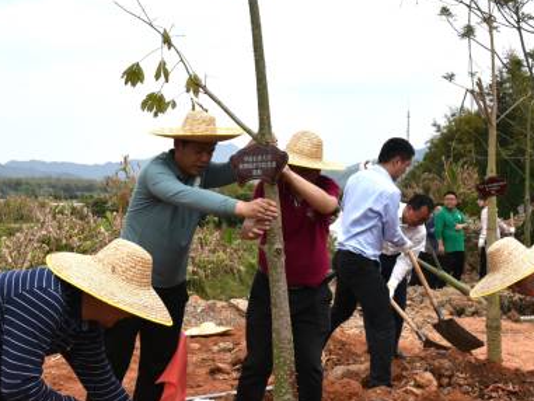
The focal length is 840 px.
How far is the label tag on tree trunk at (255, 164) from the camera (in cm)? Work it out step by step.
Opposite edges: (230, 162), (287, 162)
Real span ≈ 20.6 cm
Apparent span = 287 - 230 = 57 px
Distance from the camera = focal length * real span / apparent span = 840 * 20.6 / 57 = 303.6 cm
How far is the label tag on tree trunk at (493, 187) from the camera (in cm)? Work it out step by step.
Opposite edges: (476, 190), (507, 182)
Real span ≈ 20.9 cm
Apparent span = sqrt((507 - 476)^2 + (190 - 182)^2) = 32 px
Distance from the camera = focal length * real span / apparent span = 840 * 20.9 / 32 = 548.6 cm
